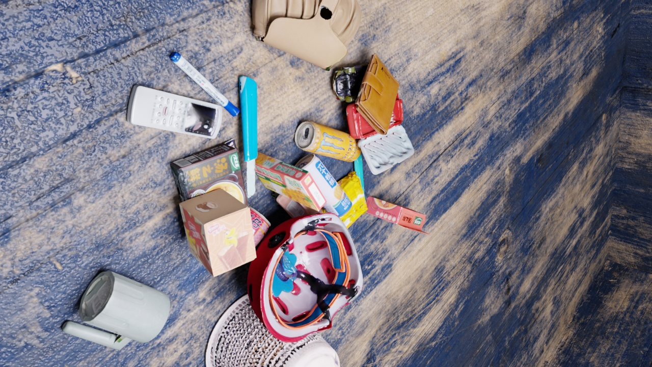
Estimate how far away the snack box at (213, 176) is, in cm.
79.4
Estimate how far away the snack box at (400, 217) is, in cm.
112.1
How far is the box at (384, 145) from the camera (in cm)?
101.3
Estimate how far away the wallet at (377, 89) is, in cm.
94.6
